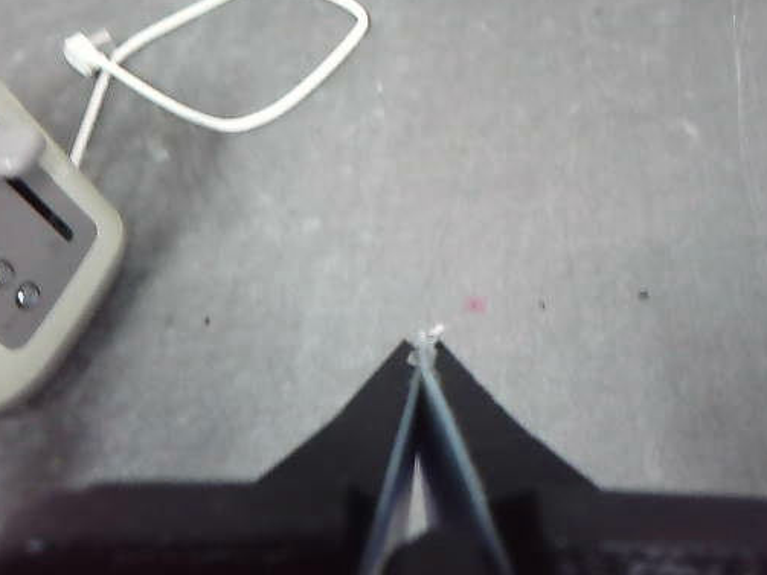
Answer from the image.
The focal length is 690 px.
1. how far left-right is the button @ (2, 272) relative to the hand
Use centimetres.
left 21.3
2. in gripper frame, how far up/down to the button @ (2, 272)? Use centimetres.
down 7.5
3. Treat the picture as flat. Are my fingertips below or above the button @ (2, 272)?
below
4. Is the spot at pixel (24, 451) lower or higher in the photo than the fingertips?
lower
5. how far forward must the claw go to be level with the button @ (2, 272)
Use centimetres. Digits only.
19.5
